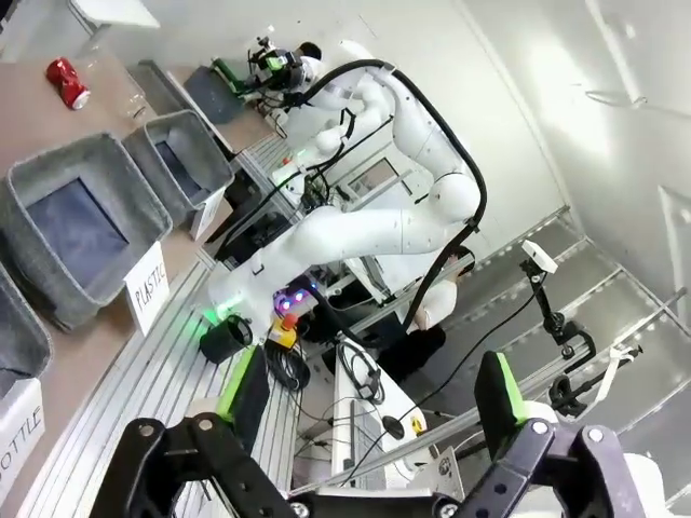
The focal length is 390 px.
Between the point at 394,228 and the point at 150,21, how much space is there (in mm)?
1461

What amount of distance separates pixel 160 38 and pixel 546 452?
4120 millimetres

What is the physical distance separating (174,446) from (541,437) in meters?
0.097

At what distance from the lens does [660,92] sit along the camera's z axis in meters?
1.378

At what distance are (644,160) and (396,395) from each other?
2.098 meters

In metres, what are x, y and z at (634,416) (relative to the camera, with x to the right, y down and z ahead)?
(1.849, 0.967, 1.880)

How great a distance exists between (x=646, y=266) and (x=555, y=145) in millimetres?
1388

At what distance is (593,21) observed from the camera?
5.172 feet

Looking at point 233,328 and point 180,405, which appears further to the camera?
point 233,328

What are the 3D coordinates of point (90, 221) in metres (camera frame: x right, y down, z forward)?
(-0.431, -0.073, 0.562)

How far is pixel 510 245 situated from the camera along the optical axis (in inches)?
154.72

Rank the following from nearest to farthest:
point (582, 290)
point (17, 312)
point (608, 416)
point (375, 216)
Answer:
point (17, 312) → point (375, 216) → point (608, 416) → point (582, 290)

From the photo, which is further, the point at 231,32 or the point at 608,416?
the point at 231,32

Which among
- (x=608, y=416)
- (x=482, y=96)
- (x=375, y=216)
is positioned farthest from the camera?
(x=482, y=96)

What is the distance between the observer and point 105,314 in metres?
0.511

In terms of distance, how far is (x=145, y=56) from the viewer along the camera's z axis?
305.6cm

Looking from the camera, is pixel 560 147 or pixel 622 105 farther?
pixel 560 147

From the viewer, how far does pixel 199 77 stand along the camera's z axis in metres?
1.644

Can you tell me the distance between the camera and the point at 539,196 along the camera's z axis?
3779 mm

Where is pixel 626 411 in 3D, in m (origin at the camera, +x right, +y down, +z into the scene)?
(1.820, 0.950, 1.937)

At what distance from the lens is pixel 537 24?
7.110ft

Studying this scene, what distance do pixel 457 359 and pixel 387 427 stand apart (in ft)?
7.281

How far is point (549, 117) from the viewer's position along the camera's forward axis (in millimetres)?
2951
